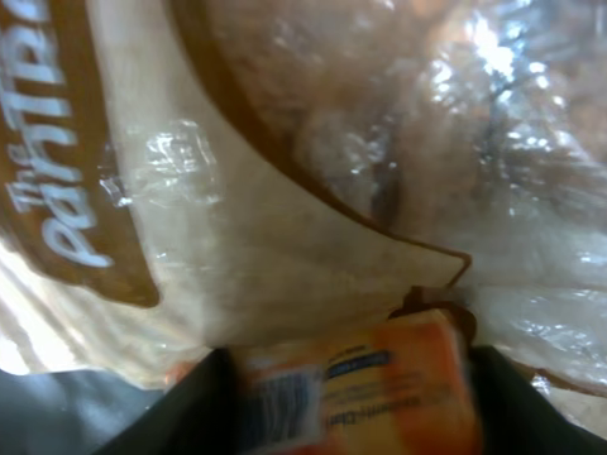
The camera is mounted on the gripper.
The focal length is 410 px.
- distance camera the spot at column 240, row 41
(in millimetres)
- 52 millimeters
- From where this photo was taken, how far away is the spot at column 95, row 236 (millimetres)?
- 73 millimeters
- What's the front-to-back distance from the spot at column 591, row 38 to the spot at column 441, row 315, relative to the camera (millimetres)?
- 22 millimeters
